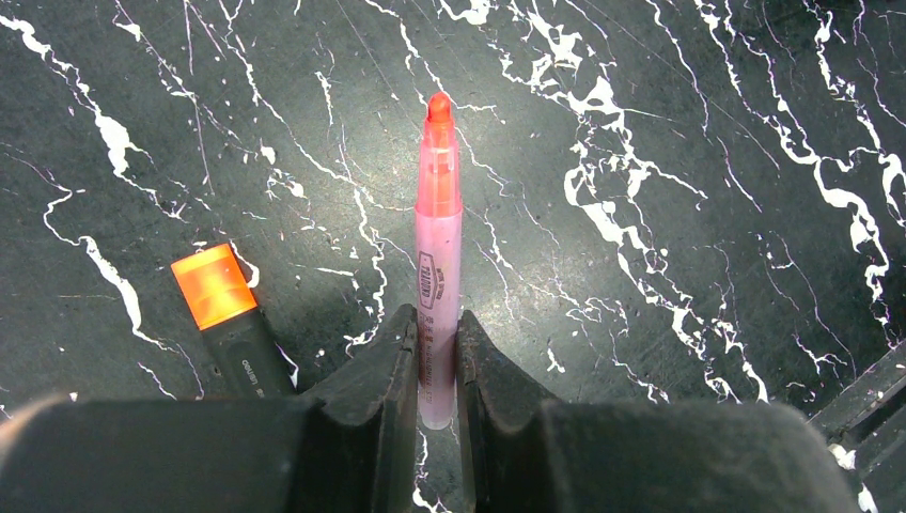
Scanning the photo from top to bottom, which of the red-orange cap at column 218, row 296 or the pale pink pen at column 438, row 202 would you reach last? Answer: The red-orange cap.
Which side of the pale pink pen at column 438, row 202 would I tap, left or right as seen in the image, to move it farther from the red-orange cap at column 218, row 296? Answer: Left.
Sliding the red-orange cap at column 218, row 296 toward the pale pink pen at column 438, row 202? Push it left or right, as the camera sees it? Answer: Right.
Would the lens need a longer focus distance for the red-orange cap at column 218, row 296 than for the pale pink pen at column 438, row 202? Answer: Yes.
